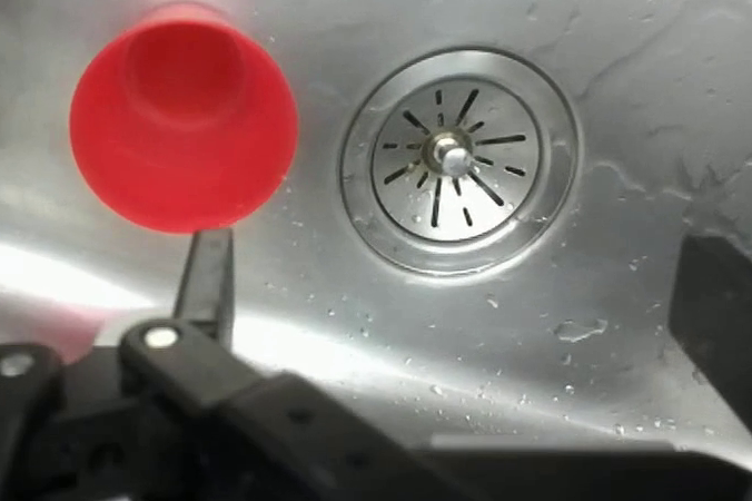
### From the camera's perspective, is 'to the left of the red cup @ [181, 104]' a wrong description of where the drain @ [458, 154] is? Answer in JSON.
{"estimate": "yes"}

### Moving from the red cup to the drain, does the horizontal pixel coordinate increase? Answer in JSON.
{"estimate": "yes"}

